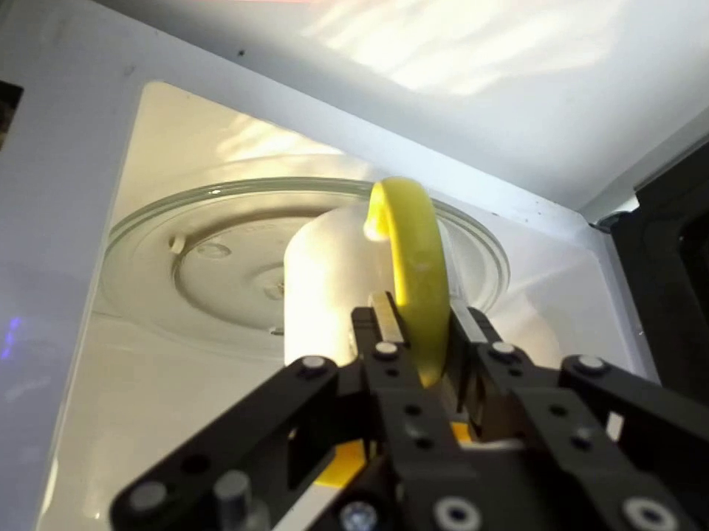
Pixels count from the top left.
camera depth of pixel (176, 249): 306 millimetres
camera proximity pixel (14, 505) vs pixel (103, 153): pixel (14, 505)
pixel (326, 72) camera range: 257 millimetres
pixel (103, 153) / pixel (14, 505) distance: 108 millimetres
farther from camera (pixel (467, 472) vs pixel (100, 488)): pixel (100, 488)
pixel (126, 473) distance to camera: 390 millimetres
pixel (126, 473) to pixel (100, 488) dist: 20 millimetres
